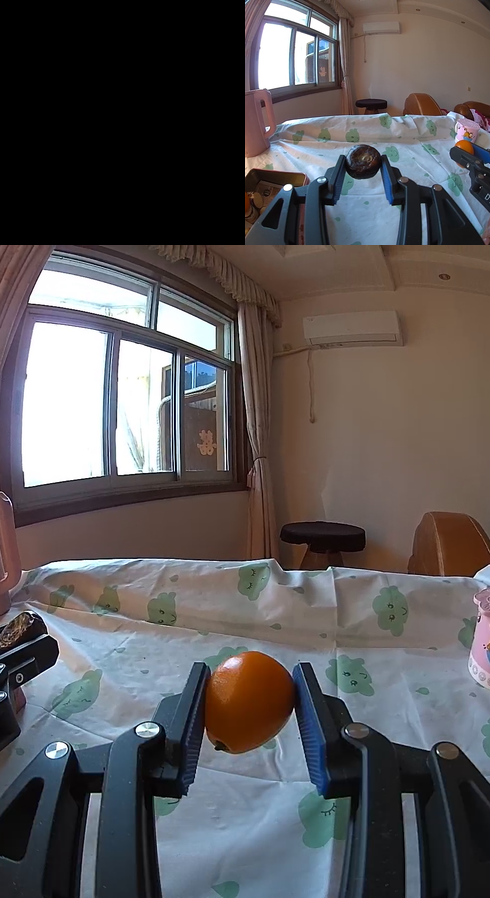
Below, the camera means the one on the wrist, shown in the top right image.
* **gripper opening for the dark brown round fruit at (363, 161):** 3.5 centimetres
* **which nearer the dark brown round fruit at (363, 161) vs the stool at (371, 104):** the dark brown round fruit
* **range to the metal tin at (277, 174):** 16.2 centimetres
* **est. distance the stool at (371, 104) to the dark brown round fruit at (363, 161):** 196.0 centimetres
